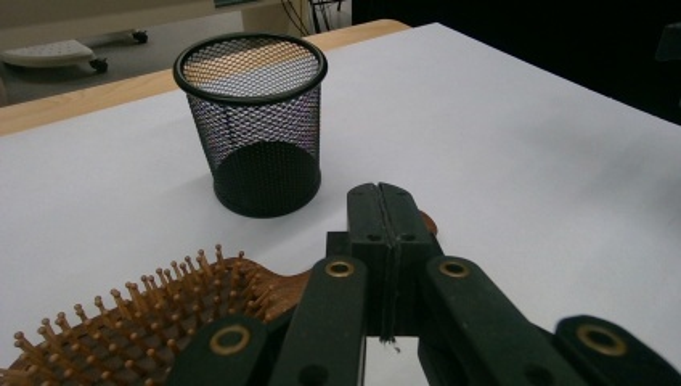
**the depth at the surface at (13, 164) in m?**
0.28 m

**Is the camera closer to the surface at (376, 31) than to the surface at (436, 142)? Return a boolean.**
false

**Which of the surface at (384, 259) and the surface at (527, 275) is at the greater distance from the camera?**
the surface at (527, 275)

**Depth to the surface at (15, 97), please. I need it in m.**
1.39 m

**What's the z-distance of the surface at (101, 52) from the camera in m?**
1.71 m

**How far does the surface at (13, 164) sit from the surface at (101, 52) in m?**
1.83 m

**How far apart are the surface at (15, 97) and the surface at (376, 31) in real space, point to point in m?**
1.61 m

